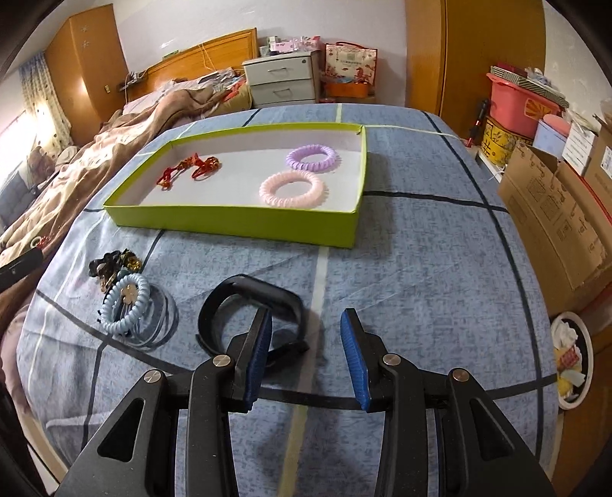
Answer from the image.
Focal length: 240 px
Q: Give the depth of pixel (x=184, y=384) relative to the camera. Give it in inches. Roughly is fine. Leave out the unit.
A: 3
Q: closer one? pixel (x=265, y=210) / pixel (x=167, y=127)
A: pixel (x=265, y=210)
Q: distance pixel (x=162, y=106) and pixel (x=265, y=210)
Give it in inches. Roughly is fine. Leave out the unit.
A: 40
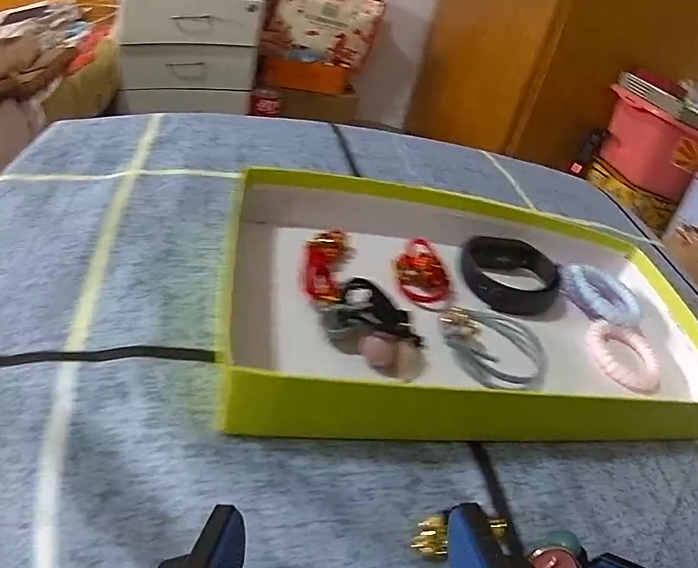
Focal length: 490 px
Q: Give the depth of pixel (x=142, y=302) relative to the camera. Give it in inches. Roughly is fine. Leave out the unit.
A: 8
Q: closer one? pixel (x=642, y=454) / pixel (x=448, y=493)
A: pixel (x=448, y=493)
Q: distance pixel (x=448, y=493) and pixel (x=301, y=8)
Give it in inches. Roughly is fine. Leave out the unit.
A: 64
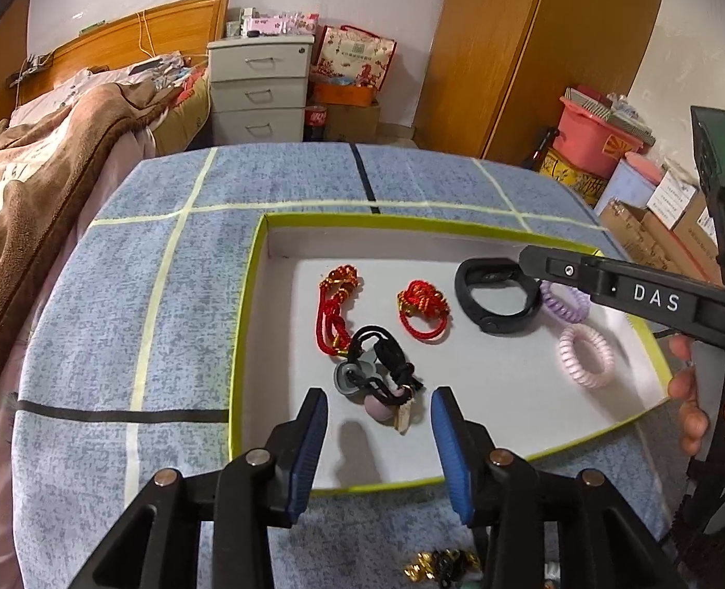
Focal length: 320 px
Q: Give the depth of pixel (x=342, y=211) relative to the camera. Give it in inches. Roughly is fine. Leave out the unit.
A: 10
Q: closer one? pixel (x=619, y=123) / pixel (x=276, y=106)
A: pixel (x=619, y=123)
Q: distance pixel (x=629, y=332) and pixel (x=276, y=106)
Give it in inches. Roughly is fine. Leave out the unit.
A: 51
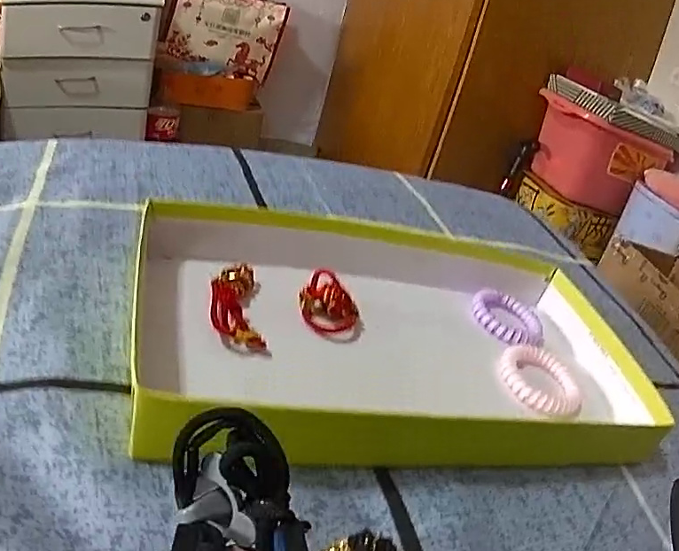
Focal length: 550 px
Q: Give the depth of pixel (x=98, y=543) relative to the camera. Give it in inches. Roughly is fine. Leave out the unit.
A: 6
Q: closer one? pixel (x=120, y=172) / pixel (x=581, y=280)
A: pixel (x=120, y=172)
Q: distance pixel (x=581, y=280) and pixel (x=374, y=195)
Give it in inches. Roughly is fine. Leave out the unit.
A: 8
